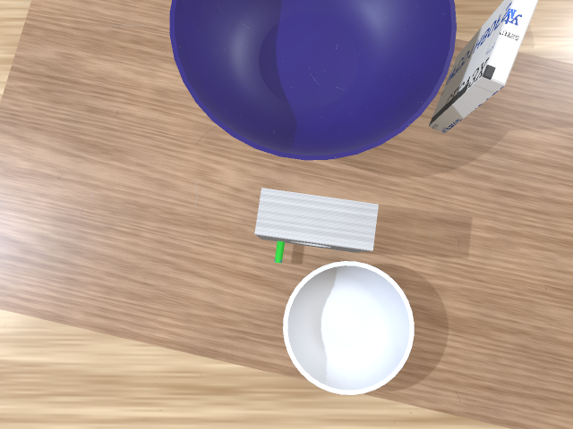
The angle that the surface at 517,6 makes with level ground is 1 degree.
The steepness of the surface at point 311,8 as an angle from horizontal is 12 degrees.
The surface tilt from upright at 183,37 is 20 degrees.
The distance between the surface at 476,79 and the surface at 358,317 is 170 mm.
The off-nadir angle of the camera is 6 degrees.
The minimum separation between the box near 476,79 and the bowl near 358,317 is 113 mm.
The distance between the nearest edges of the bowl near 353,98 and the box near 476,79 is 12 mm.
